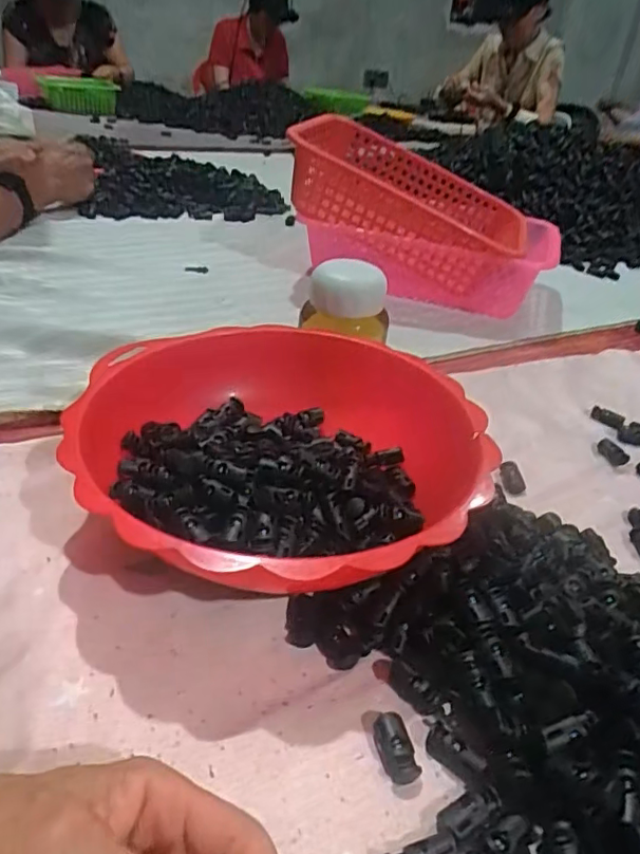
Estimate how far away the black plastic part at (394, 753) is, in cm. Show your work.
Endpoints: (382, 712), (408, 785)
Actual span ~ 3.3 cm
Apparent span = sqrt((408 - 382)**2 + (785 - 712)**2) = 77 px
Focal length ~ 590 px
Distance from the camera = focal length * actual span / apparent span = 590 * 3.3 / 77 = 25.3 cm
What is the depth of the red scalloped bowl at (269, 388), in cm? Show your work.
Endpoints: (62, 420), (476, 496)
Actual span ~ 26.4 cm
Apparent span = sqrt((476 - 62)**2 + (496 - 420)**2) = 421 px
Distance from the camera = focal length * actual span / apparent span = 590 * 26.4 / 421 = 37.0 cm
